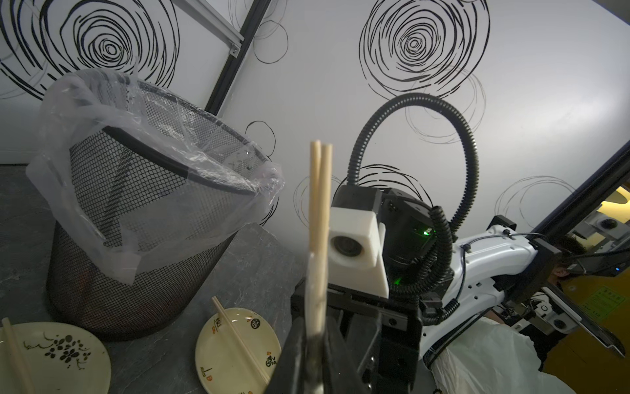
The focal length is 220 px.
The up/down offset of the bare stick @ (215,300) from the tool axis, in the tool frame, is 25.1 centimetres down.
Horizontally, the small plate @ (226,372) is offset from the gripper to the left.
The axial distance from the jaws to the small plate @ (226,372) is 12.8 centimetres.
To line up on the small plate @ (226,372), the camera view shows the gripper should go down.
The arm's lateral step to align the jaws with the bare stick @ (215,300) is 18.0 centimetres to the left.
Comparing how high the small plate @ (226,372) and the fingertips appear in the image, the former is lower.
